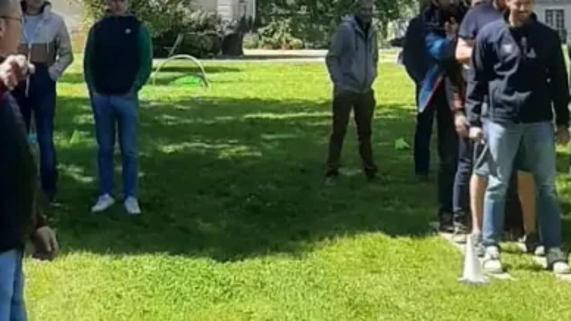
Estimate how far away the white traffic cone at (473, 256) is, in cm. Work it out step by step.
Endpoints: (472, 234), (465, 283)
True span ≈ 33.4 cm
Span in the image = √((472 − 465)² + (283 − 234)²) = 49 px
Focal length ≈ 1210 px
Distance from the camera = focal length × true span / span in the image = 1210 × 33.4 / 49 = 824.8 cm
